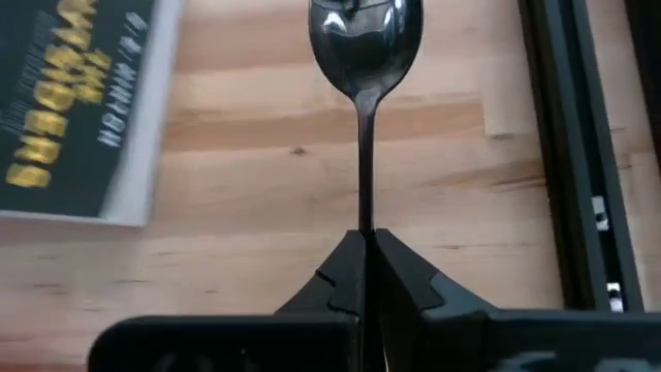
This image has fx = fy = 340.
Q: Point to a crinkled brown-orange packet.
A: This photo doesn't show any crinkled brown-orange packet.
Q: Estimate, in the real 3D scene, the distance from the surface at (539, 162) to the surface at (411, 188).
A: 6.7 centimetres
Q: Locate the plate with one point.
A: I can't spot any plate.
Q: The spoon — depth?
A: 9.8 centimetres
